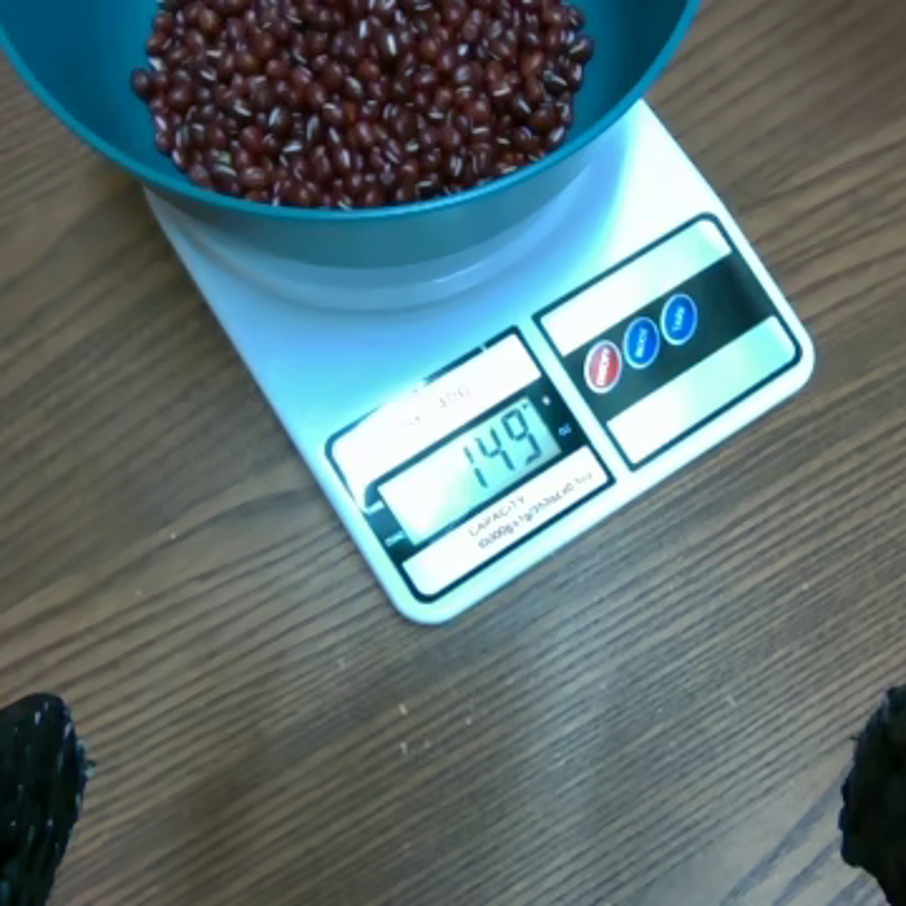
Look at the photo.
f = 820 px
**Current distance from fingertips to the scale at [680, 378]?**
175 mm

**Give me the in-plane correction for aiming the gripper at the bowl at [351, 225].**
left: 27 mm, then up: 41 mm

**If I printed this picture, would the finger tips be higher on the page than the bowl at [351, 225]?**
no

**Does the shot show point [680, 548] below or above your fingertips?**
above

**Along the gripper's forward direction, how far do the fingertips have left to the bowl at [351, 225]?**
102 mm

